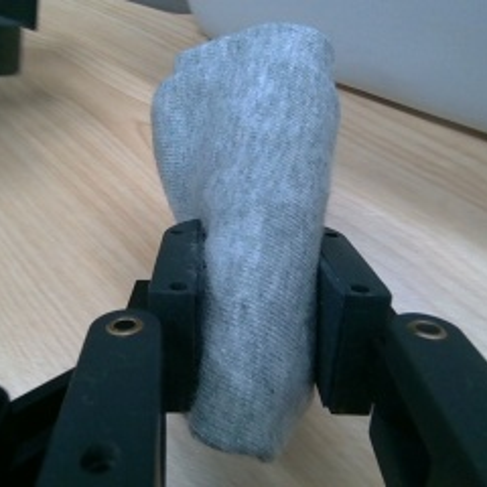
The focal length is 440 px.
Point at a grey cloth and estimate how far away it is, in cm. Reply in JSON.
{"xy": [246, 112], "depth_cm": 8.1}
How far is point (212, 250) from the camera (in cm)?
8.3
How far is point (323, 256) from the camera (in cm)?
8.7
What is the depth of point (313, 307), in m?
0.08
